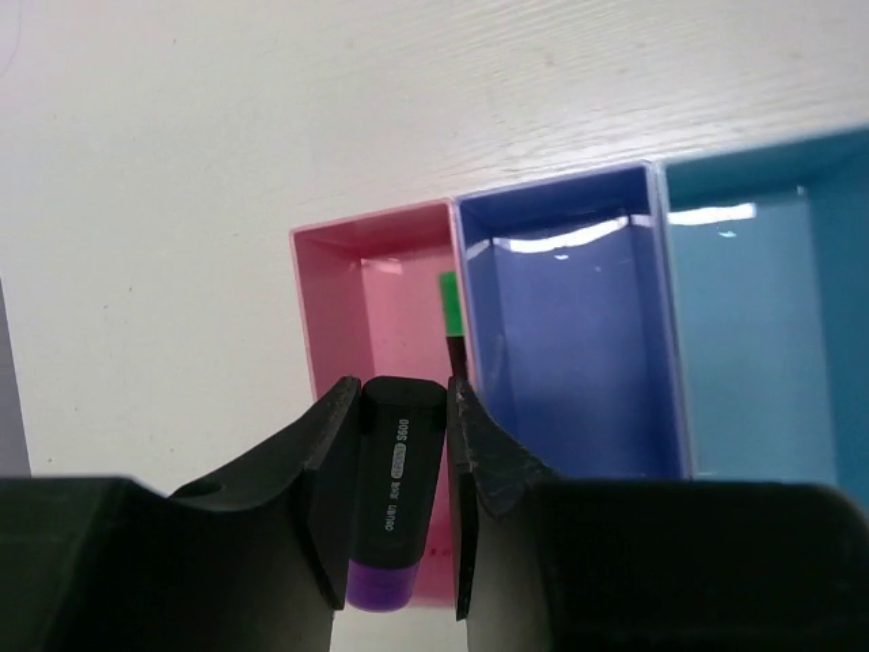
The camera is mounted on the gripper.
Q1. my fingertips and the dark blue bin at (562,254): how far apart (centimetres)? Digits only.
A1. 14.7

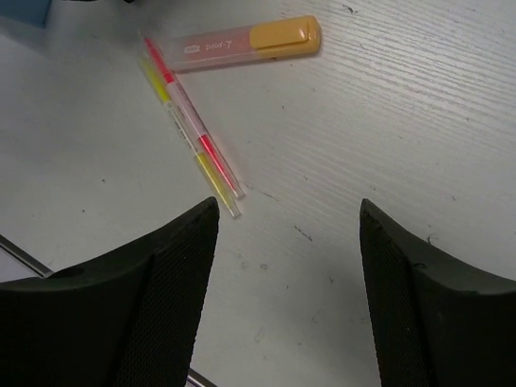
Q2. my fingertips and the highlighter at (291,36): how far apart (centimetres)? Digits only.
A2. 13.6

